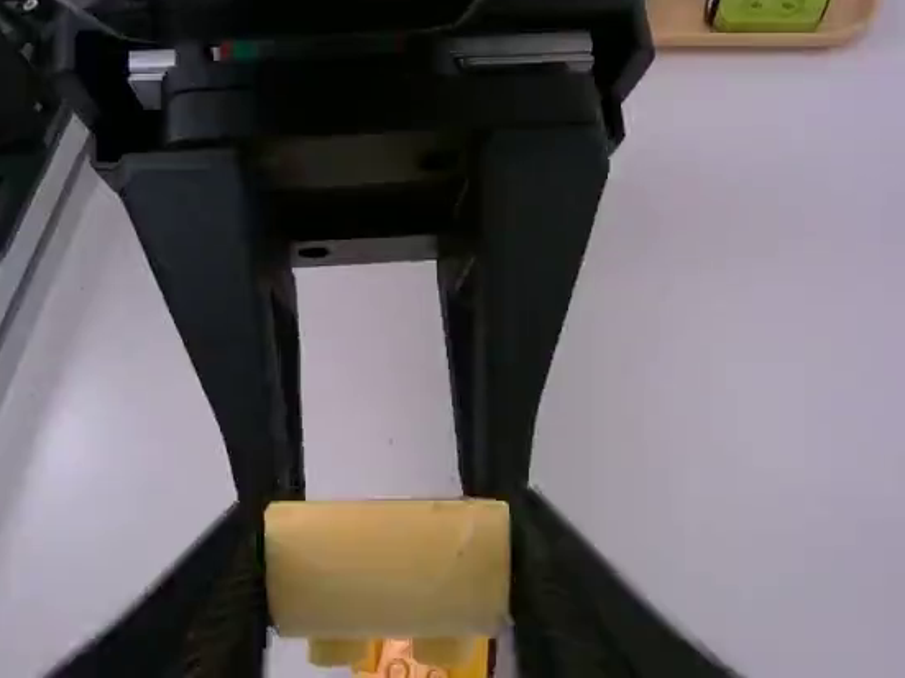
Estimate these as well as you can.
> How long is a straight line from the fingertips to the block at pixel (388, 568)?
About 1.3 cm
